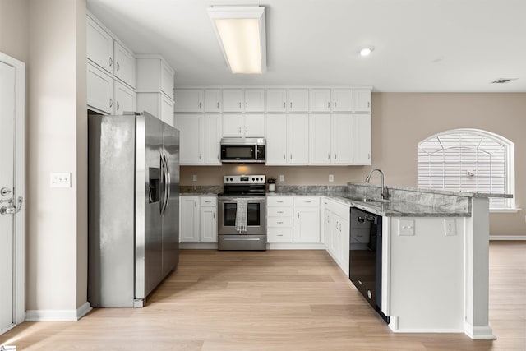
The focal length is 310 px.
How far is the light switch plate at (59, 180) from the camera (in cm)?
250.8
